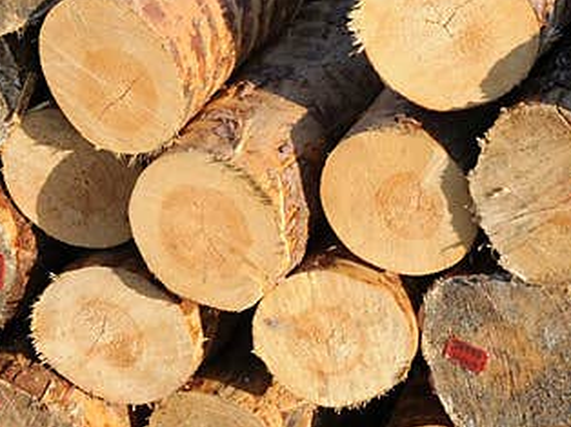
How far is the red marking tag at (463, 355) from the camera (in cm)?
470.7
